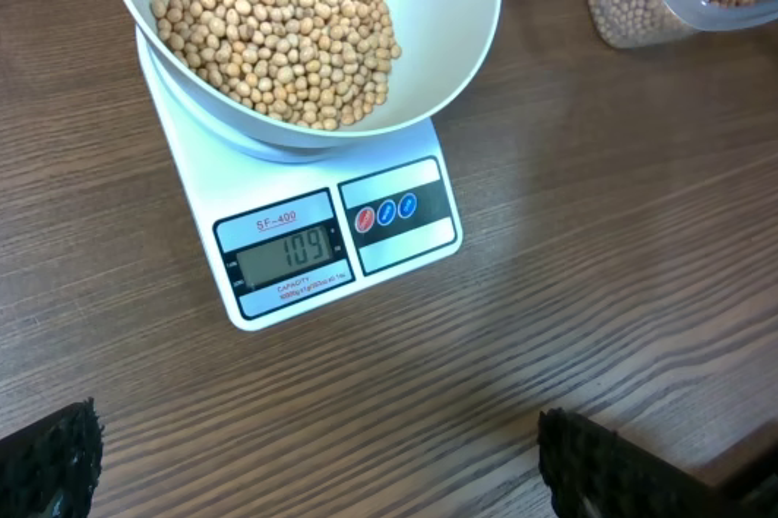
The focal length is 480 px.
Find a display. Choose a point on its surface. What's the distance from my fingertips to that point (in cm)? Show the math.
Where the fingertips would meet: at (327, 432), depth ≈ 9.5 cm
Display: at (293, 253), depth ≈ 25.9 cm
Forward = object depth - fingertip depth = 25.9 - 9.5 = 16.4 cm
Right of the fingertips ≈ -2.1 cm
Down from the fingertips ≈ -3.9 cm
Distance = √(forward² + right² + down²) = √(16.4² + (-2.1)² + (-3.9)²) = 17.0 cm
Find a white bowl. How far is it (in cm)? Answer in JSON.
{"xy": [445, 28], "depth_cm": 23.4}
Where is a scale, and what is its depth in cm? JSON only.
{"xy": [322, 221], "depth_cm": 26.4}
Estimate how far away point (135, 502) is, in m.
0.241
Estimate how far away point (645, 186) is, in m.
0.365
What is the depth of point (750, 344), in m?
0.386
